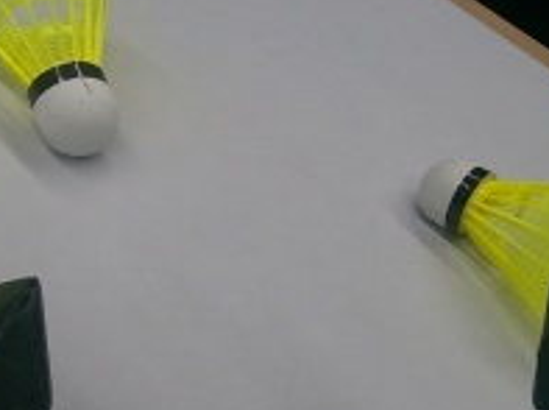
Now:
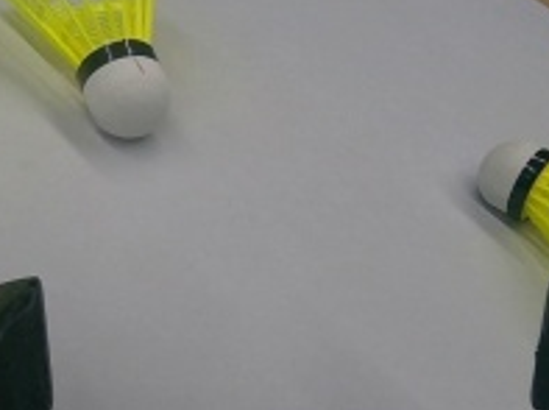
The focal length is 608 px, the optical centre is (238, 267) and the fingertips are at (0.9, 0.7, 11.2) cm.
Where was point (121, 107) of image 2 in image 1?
[71, 126]
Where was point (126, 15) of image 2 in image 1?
[76, 38]
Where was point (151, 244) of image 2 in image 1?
[100, 258]
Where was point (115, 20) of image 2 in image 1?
[65, 43]
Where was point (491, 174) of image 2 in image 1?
[431, 190]
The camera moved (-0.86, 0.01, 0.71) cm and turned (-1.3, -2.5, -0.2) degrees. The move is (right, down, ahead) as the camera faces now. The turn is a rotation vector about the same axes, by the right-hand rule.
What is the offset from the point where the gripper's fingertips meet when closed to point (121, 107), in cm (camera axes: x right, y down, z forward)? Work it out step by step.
Same point in image 1: (71, 126)
Lens distortion: small
Corrected for the turn = (71, 126) rotated by (1.3, 2.5, 0.2) degrees = (99, 112)
Disparity in x = 99 − 121 = -22 px
Pixels from centre = 99 − 238 = -139 px
Depth = (focal length × move right − pixels from centre × move ahead) / disparity = (608 × (-0.86) − (-139) × 0.71) / (-22) = (-522.88 − (-98.69)) / (-22) = -424.19 / (-22) = 19.3 cm
Right of the camera = (x − centre x) × depth / focal length = (121 − 238) × 19.3 / 608 = -3.7 cm
Down from the camera = (y − centre y) × depth / focal length = (107 − 267) × 19.3 / 608 = -5.1 cm
From the fingertips = (right, down, depth) − fingertips = (-3.7, -5.1, 19.3) − (0.9, 0.7, 11.2) = (-4.6, -5.8, 8.1) cm
Would the fingertips close on that exact spot? no
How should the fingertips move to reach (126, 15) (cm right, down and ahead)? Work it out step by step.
Same point in image 1: (76, 38)
Lens distortion: small
Corrected for the turn = (76, 38) rotated by (1.3, 2.5, 0.2) degrees = (104, 24)
Disparity in x = 104 − 126 = -22 px
Pixels from centre = 104 − 238 = -134 px
Depth = (focal length × move right − pixels from centre × move ahead) / disparity = (608 × (-0.86) − (-134) × 0.71) / (-22) = (-522.88 − (-95.14)) / (-22) = -427.74 / (-22) = 19.4 cm
Right of the camera = (x − centre x) × depth / focal length = (126 − 238) × 19.4 / 608 = -3.6 cm
Down from the camera = (y − centre y) × depth / focal length = (15 − 267) × 19.4 / 608 = -8.0 cm
From the fingertips = (right, down, depth) − fingertips = (-3.6, -8.0, 19.4) − (0.9, 0.7, 11.2) = (-4.5, -8.7, 8.2) cm
Would the fingertips close on that exact spot? no
